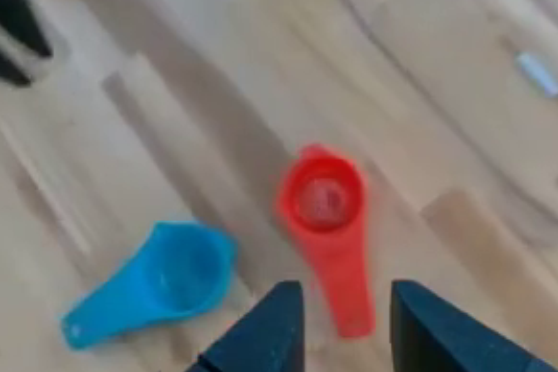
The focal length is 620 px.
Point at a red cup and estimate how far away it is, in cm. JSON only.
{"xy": [319, 200], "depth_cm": 46.2}
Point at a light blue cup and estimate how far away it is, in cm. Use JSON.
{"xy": [165, 286], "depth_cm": 45.3}
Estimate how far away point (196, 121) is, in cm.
50.0
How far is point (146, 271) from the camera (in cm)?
44.7
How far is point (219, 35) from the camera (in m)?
0.515
